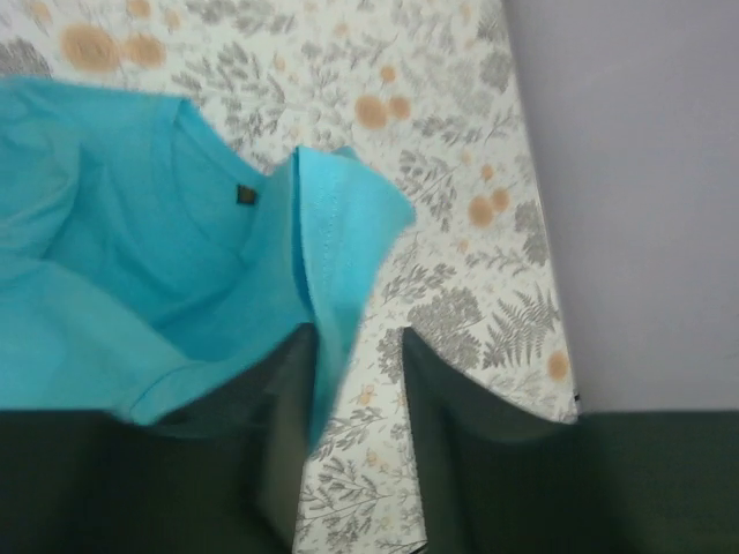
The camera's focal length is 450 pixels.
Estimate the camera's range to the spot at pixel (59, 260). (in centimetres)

Approximately 30.9 centimetres.

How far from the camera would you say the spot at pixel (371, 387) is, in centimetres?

I'd estimate 46.4 centimetres.

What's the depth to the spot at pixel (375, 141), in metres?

0.489 metres or so.

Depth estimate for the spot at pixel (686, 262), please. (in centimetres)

51.8 centimetres or so.

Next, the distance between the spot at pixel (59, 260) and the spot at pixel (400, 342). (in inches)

Just about 12.4 inches.

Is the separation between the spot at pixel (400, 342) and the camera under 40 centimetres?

no

